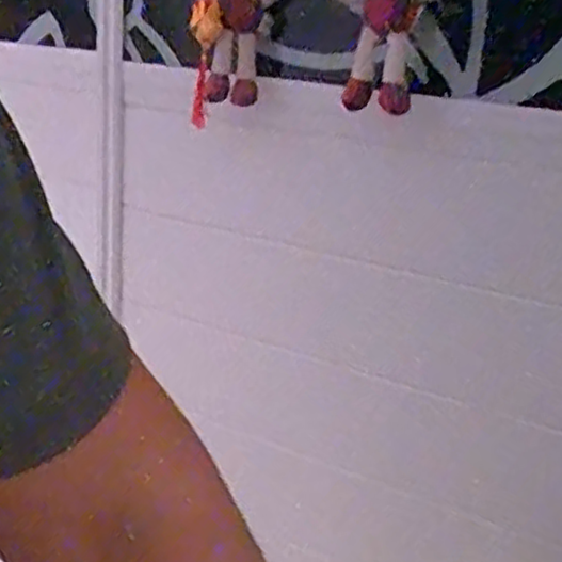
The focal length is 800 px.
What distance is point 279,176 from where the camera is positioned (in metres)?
0.901

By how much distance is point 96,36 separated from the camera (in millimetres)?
966

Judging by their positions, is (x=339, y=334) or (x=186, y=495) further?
(x=339, y=334)

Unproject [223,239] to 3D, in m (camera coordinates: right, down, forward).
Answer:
(-0.069, -0.050, 0.956)

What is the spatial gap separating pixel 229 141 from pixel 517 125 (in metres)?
0.315

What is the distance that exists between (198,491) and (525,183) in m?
0.627

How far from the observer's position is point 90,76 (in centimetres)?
99.4

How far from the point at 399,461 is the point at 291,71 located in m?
0.480

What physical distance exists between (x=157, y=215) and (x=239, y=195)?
0.423ft

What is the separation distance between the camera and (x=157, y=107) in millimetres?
931

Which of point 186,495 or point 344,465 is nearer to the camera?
point 186,495

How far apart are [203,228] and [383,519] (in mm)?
422

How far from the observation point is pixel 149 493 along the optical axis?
0.314 m

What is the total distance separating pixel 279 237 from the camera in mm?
920

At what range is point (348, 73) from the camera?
2.643ft

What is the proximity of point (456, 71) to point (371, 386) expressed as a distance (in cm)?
38.0

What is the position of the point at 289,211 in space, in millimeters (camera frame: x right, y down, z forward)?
(10, -79, 910)

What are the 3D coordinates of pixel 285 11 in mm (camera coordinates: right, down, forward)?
(5, -293, 854)

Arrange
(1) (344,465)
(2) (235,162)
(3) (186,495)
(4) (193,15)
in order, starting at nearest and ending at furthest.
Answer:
(3) (186,495) → (4) (193,15) → (2) (235,162) → (1) (344,465)

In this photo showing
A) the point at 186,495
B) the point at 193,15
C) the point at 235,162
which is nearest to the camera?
the point at 186,495

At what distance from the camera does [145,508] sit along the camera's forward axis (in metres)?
0.312

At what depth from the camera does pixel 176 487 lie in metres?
0.319

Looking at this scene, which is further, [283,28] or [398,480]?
[398,480]
